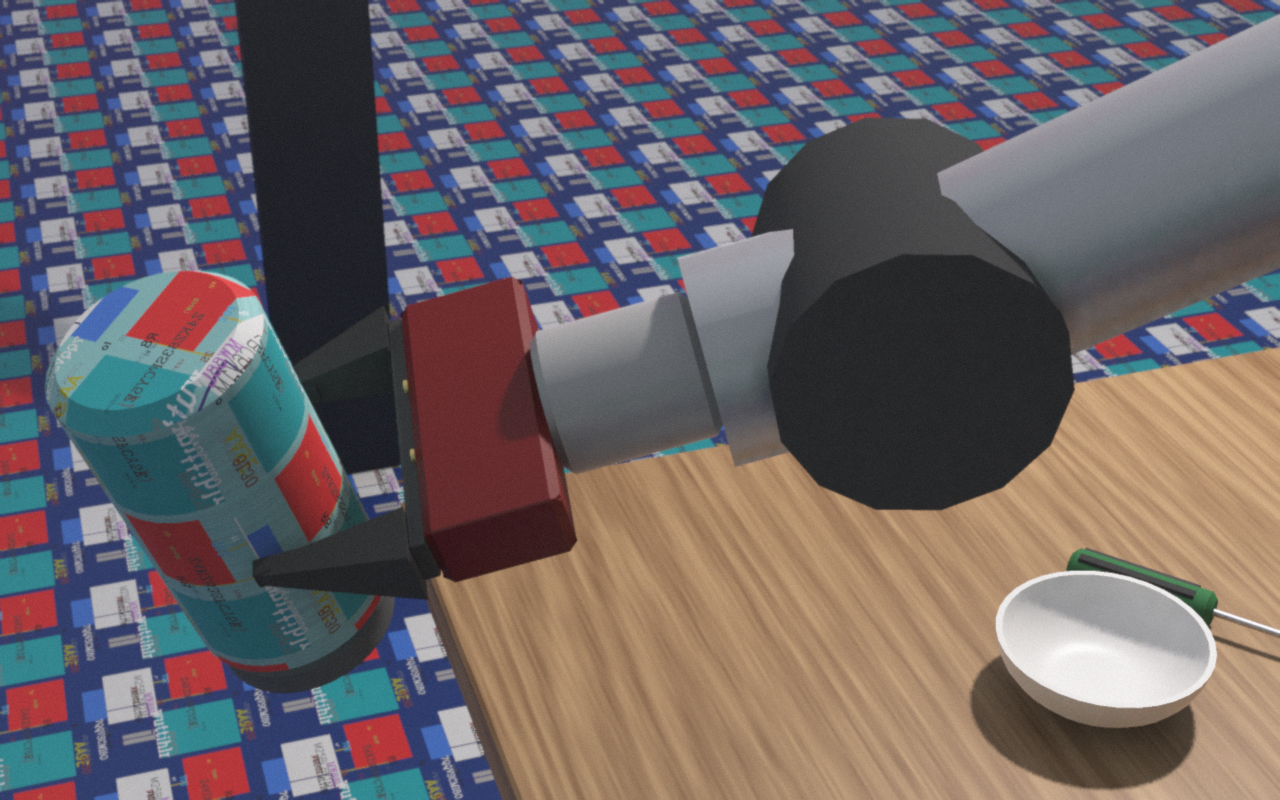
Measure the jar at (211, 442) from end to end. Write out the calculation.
True span: about 16.4 cm
Edge pixels: (113, 292), (357, 665)
Span in the image = sqrt((357 - 113)^2 + (665 - 292)^2) = 446 px
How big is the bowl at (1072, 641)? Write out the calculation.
True span: about 10.1 cm
Edge pixels: (996, 622), (1209, 676)
Span in the image = sqrt((1209 - 996)^2 + (676 - 622)^2) = 220 px
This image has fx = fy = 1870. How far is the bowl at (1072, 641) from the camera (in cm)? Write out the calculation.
Distance from the camera = focal length * true span / span in the image = 1870 * 10.1 / 220 = 85.8 cm
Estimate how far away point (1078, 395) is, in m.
1.134
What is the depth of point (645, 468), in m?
1.062
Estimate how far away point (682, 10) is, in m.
3.750
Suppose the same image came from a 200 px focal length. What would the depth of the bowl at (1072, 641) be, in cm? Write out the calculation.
Distance from the camera = focal length * true span / span in the image = 200 * 10.1 / 220 = 9.2 cm
